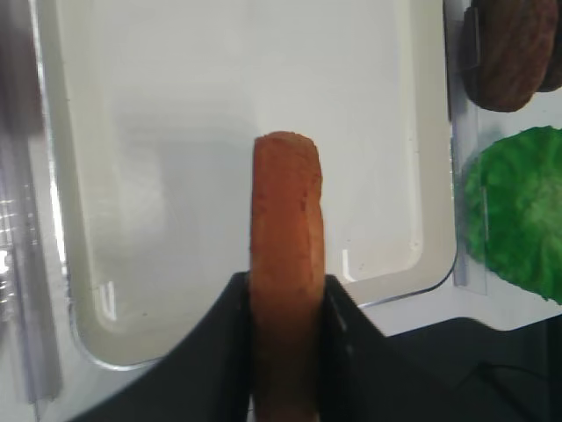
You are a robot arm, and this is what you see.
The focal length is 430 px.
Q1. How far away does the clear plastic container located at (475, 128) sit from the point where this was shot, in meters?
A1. 0.329 meters

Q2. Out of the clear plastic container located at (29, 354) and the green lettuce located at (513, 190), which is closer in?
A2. the clear plastic container

